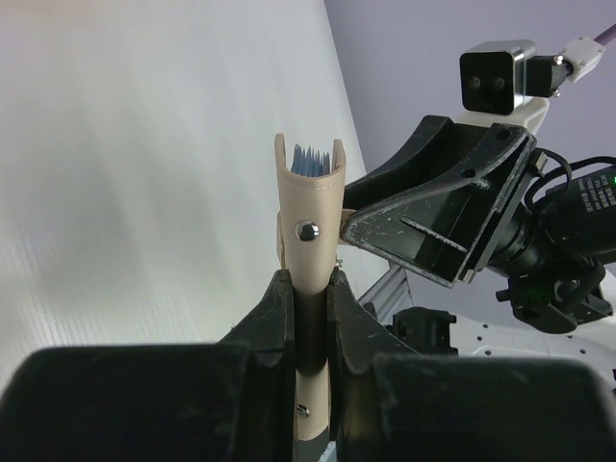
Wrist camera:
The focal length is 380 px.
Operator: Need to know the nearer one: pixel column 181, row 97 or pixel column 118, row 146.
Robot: pixel column 118, row 146
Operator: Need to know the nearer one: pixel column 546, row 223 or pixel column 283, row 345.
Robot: pixel column 283, row 345
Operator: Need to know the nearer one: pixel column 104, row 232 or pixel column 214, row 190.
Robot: pixel column 104, row 232
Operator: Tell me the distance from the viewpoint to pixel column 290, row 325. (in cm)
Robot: 9.1 cm
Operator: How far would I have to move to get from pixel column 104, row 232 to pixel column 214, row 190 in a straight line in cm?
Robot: 12.8 cm
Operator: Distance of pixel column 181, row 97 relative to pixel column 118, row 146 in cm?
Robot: 9.7 cm
